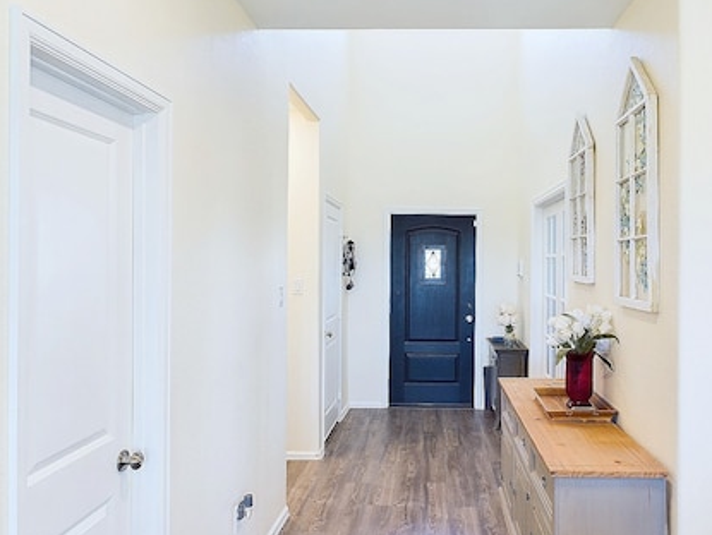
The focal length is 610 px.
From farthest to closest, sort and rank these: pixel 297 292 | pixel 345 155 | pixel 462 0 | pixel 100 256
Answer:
pixel 345 155 > pixel 297 292 > pixel 462 0 > pixel 100 256

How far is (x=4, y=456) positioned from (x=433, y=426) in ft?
15.0

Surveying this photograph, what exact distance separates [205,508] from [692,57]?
7.82 ft

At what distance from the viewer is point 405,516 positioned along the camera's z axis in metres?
3.60

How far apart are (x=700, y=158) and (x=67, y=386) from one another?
2023 mm

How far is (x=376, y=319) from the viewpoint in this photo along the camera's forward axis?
611 cm

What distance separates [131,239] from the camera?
76.5 inches

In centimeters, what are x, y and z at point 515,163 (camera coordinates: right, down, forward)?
(162, -105, 594)

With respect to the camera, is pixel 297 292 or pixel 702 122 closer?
pixel 702 122

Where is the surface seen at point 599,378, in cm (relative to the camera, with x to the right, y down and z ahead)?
(121, 55, 292)

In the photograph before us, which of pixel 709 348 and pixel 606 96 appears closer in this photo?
pixel 709 348

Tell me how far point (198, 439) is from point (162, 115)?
1151 mm

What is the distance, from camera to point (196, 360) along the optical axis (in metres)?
2.26

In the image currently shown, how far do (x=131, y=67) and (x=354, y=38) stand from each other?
456 centimetres

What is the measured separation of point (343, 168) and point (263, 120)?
273cm

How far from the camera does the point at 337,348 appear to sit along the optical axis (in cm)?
556

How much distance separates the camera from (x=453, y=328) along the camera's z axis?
609 cm

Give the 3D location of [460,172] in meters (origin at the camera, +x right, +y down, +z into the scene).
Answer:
(1.07, -0.97, 6.01)

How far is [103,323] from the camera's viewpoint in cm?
180

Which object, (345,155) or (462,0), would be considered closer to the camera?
(462,0)

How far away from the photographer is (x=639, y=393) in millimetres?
2339

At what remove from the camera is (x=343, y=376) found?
596 cm

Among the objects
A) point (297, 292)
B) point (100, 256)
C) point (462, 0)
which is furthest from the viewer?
point (297, 292)
